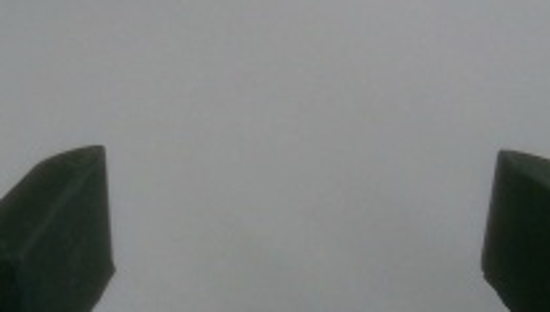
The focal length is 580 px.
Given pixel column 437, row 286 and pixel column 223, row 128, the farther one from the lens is pixel column 223, row 128.
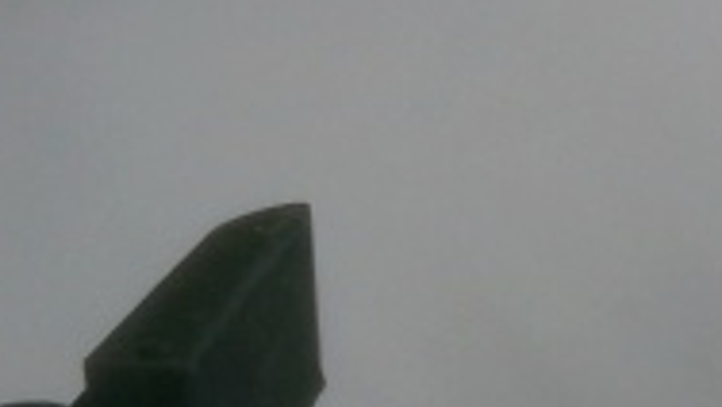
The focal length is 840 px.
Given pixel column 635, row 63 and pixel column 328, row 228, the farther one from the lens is pixel column 635, row 63.
